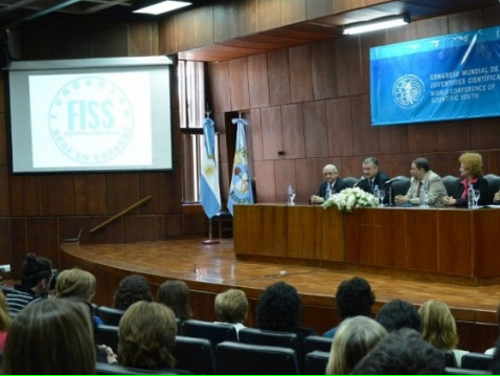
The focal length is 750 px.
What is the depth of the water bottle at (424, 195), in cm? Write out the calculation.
Edges: (422, 183), (422, 207)
Physical size ≈ 21.6 cm
Apparent size = 207 - 183 = 24 px
Depth = focal length · physical size / apparent size = 750 · 21.6 / 24 = 675.0 cm
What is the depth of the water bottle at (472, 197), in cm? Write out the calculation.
Edges: (472, 184), (472, 208)
Physical size ≈ 20.0 cm
Apparent size = 208 - 184 = 24 px
Depth = focal length · physical size / apparent size = 750 · 20.0 / 24 = 625.0 cm
